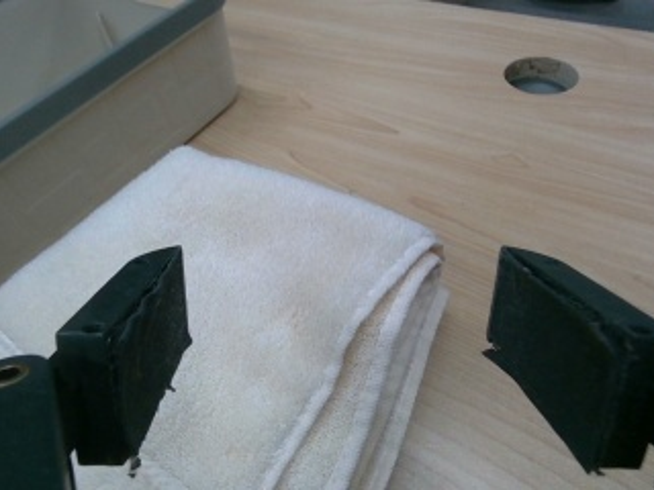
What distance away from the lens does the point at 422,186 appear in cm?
27.0

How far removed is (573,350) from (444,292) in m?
0.126

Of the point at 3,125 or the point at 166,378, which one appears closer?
the point at 166,378

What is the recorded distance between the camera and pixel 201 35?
0.923 feet

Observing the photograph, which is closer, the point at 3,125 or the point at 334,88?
the point at 3,125

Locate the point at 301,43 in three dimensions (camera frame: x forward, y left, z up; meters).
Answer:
(0.394, 0.023, 0.179)

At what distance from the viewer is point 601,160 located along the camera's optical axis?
270 mm

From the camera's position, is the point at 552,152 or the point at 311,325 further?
the point at 552,152

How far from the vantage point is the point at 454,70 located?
0.344m

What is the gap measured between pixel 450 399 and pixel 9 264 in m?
0.238

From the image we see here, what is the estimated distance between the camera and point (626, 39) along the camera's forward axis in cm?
34.7

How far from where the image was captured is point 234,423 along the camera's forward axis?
146 mm

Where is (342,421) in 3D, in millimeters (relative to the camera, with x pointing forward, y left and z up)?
(149, -5, -59)

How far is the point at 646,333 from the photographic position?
65mm

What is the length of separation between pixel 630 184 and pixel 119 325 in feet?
0.918

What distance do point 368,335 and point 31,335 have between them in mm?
130

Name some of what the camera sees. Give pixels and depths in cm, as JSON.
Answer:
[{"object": "basin", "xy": [21, 123], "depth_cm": 20.6}]

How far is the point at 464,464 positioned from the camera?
17.5 cm
